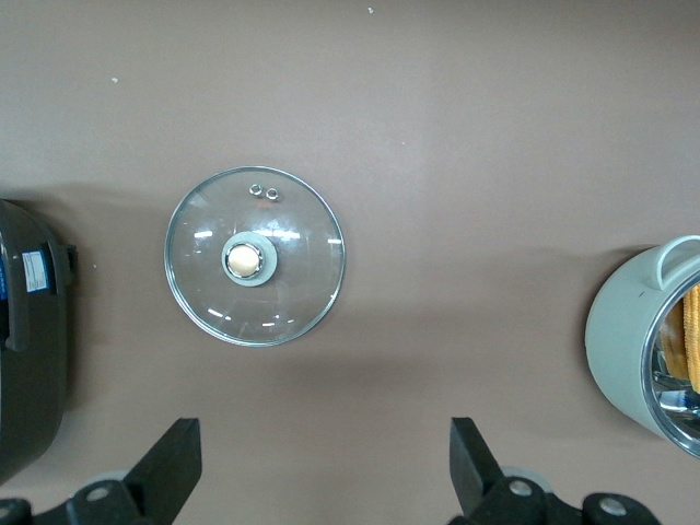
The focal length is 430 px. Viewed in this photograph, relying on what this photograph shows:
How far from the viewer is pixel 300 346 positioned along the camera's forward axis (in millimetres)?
572

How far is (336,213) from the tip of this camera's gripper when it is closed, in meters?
0.41

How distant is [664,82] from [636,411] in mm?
411

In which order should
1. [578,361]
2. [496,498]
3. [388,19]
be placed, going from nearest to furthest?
[496,498]
[388,19]
[578,361]

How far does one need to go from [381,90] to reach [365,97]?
0.02 m

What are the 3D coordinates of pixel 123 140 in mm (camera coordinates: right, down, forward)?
(-298, -164, 544)

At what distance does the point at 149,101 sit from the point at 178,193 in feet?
0.40

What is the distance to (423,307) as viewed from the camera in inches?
22.28

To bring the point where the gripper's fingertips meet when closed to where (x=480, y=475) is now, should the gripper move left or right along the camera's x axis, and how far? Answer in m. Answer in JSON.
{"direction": "right", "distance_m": 0.045}

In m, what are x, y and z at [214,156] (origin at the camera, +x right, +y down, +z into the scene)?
(-0.179, -0.142, 0.546)

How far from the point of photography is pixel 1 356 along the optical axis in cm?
42.7

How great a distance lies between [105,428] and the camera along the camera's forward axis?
584mm

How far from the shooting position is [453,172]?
0.55 meters

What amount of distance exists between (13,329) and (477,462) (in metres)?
0.49

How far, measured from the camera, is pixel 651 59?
1.748 feet

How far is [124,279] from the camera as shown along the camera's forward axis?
1.847 ft

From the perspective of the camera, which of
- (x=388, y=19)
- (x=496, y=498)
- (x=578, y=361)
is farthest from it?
(x=578, y=361)

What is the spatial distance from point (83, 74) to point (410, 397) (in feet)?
1.97

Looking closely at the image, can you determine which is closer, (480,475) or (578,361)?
(480,475)

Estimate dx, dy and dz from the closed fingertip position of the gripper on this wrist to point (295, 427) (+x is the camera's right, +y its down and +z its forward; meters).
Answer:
(-0.069, 0.158, 0.418)

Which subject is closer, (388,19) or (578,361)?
(388,19)

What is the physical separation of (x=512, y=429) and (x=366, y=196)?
37.6 cm

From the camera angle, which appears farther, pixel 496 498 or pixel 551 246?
pixel 551 246

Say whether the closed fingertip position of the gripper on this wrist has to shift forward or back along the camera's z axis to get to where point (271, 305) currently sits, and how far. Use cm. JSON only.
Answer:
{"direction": "forward", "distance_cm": 40.1}

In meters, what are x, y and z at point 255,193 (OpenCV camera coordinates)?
(-0.126, -0.096, 0.546)

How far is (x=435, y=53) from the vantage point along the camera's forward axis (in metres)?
0.53

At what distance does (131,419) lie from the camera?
1.912ft
